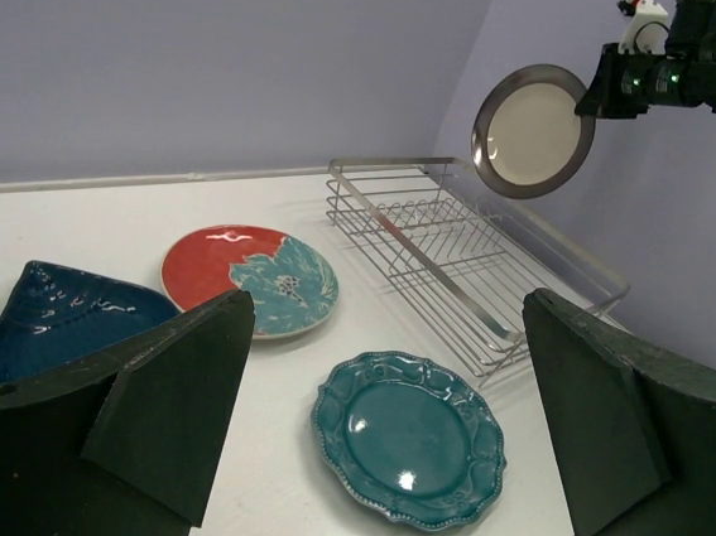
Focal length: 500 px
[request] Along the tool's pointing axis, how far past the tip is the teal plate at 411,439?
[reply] around 7.8 cm
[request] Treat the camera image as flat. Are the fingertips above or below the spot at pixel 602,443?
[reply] above
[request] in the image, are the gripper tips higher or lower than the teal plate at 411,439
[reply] higher
